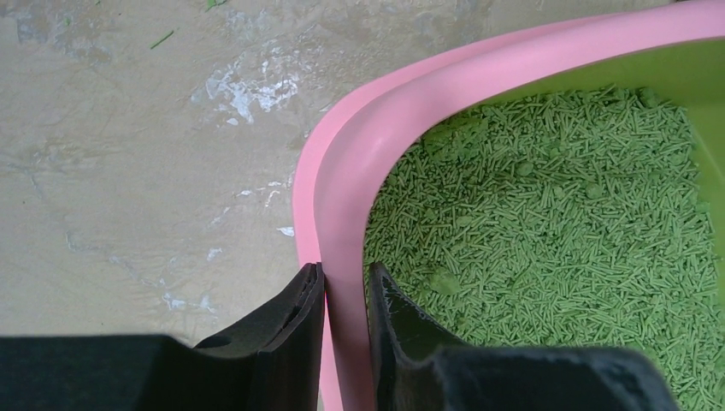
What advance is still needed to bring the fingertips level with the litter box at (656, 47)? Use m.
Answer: 0.038
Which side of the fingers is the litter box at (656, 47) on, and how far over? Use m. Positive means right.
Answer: 0.102
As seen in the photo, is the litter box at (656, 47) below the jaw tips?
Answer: no
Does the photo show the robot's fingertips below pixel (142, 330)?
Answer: no
